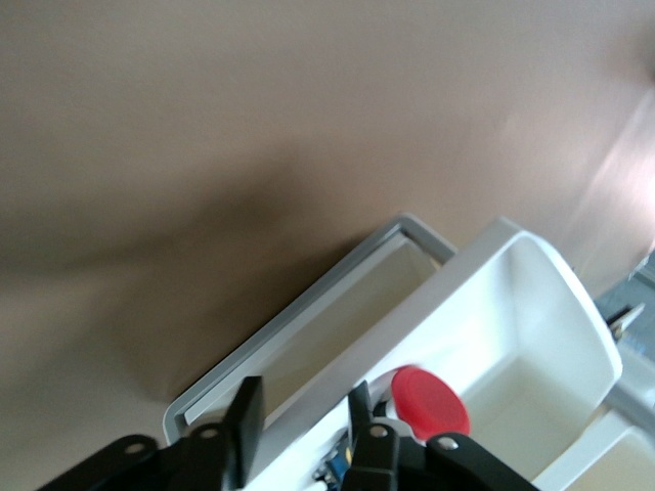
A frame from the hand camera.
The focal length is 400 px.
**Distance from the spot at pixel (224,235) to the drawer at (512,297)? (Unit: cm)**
The drawer at (512,297) and the spot at pixel (224,235) sit about 18.4 cm from each other.

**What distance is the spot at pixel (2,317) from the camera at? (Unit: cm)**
The picture puts the spot at pixel (2,317) at a depth of 22.2 cm.

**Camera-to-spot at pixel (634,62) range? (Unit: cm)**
The spot at pixel (634,62) is at a depth of 43.4 cm.

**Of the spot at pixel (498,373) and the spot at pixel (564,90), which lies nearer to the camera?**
Measured from the camera, the closer of the spot at pixel (498,373) and the spot at pixel (564,90) is the spot at pixel (498,373).

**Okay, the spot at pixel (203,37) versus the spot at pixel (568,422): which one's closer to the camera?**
In the comparison between the spot at pixel (203,37) and the spot at pixel (568,422), the closer to the camera is the spot at pixel (203,37).

